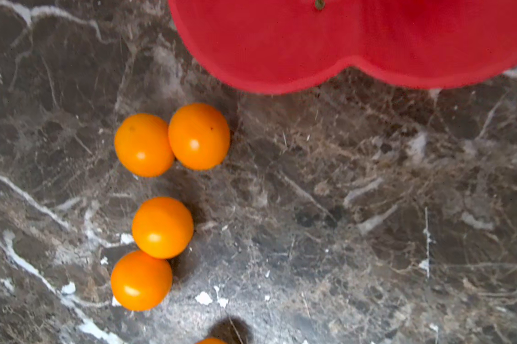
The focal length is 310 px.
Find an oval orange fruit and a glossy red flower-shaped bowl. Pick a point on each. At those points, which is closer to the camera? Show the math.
Oval orange fruit: at (139, 274), depth ≈ 17.1 cm
Glossy red flower-shaped bowl: at (444, 39), depth ≈ 12.6 cm
Compare the depths: 12.6 < 17.1
Closer to the camera: glossy red flower-shaped bowl
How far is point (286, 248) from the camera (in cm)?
18.0
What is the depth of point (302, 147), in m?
0.17
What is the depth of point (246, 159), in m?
0.18
